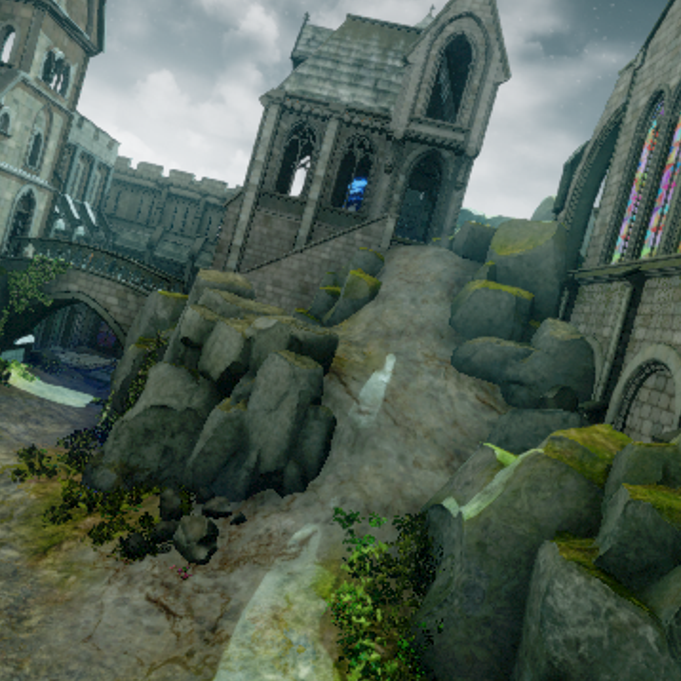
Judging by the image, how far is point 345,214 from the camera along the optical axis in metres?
32.9

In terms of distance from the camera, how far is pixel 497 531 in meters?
13.4

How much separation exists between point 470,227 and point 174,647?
2123cm

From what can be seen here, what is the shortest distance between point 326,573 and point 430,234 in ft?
72.2

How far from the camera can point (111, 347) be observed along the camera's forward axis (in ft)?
166

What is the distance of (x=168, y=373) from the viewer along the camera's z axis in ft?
67.3

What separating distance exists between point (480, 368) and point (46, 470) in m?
15.3

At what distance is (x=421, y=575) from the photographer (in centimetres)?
1476

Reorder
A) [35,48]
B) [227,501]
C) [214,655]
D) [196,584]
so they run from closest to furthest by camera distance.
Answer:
[214,655], [196,584], [227,501], [35,48]

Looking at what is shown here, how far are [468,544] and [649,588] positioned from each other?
12.0 ft

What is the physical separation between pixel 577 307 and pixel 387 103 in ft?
49.6

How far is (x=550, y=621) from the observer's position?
10803mm

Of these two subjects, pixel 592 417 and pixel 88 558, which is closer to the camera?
pixel 88 558

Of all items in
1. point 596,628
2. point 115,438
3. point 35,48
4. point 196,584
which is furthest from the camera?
point 35,48

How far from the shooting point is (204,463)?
17713 mm

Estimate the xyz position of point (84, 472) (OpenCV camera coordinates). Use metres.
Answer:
(-8.43, 4.29, 19.33)

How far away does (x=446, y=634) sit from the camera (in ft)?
43.1

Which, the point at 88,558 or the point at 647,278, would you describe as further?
the point at 647,278

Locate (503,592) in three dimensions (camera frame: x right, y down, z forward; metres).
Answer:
(3.04, 4.83, 12.83)

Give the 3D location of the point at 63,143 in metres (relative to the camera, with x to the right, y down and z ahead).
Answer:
(-16.24, -11.56, 32.99)

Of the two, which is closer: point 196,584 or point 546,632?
point 546,632

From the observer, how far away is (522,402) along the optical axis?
21.9m

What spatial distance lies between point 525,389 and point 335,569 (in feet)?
33.2
